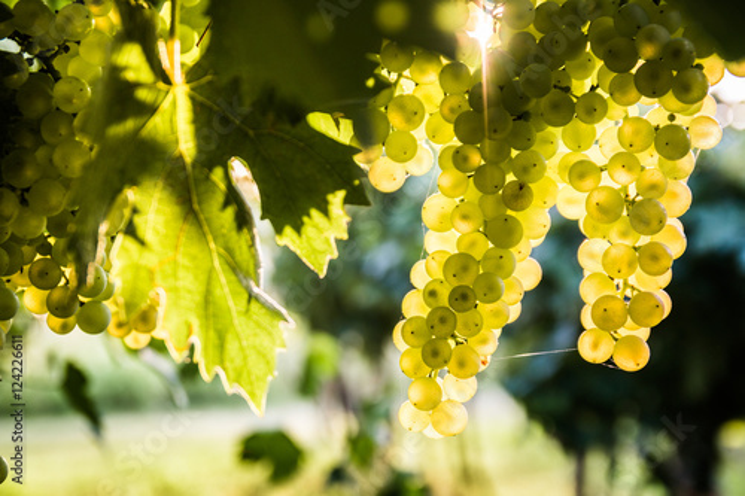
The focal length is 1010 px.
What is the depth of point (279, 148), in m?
0.380
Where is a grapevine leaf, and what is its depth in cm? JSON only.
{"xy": [285, 167], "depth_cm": 38.6}
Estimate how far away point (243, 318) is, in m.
0.397
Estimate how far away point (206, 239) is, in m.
0.397
